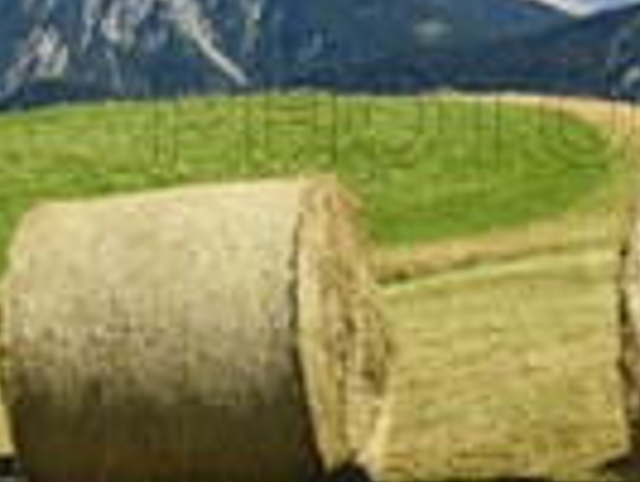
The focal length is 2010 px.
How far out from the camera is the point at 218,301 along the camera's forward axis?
11832 millimetres

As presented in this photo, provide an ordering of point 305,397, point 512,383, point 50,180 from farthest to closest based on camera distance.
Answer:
1. point 50,180
2. point 512,383
3. point 305,397

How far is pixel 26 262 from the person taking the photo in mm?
12452

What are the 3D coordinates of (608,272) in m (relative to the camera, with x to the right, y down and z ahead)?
(4.50, 0.50, 31.24)

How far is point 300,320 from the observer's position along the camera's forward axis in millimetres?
11677

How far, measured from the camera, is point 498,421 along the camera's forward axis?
14.8m

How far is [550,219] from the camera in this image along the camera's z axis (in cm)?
5084

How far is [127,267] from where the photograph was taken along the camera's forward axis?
12.1 m

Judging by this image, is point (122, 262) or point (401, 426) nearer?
point (122, 262)

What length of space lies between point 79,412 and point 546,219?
39618 mm

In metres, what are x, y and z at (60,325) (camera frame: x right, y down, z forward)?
(-1.48, 0.49, 12.10)

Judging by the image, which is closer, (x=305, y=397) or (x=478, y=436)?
(x=305, y=397)

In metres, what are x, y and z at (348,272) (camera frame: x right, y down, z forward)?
(0.19, 0.20, 12.95)

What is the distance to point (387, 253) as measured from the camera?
42.1m

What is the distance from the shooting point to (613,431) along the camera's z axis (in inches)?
543

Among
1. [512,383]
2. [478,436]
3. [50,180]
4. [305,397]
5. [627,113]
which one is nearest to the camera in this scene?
[305,397]

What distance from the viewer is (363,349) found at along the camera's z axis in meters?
13.0

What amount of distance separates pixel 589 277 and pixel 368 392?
1761 cm

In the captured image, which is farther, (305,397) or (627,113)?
(627,113)

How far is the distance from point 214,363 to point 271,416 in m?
0.45

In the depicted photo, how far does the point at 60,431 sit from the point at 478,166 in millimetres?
48152

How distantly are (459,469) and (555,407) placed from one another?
256cm

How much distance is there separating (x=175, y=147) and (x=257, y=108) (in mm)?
7047
